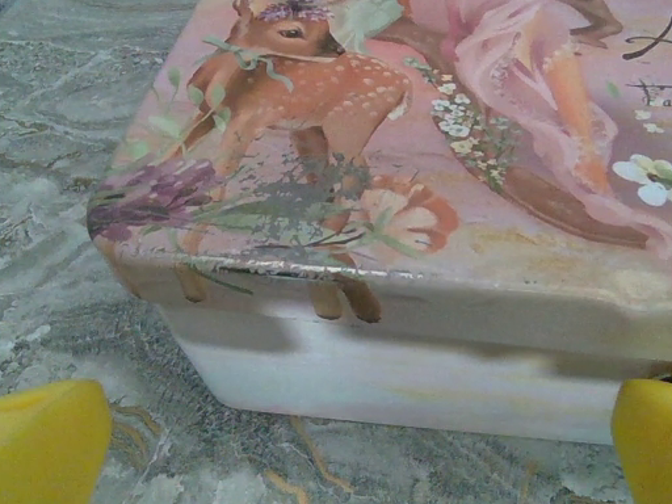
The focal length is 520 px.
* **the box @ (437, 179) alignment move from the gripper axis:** Right: 0.6 inches / up: 1.4 inches.
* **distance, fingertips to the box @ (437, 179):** 1.8 inches.
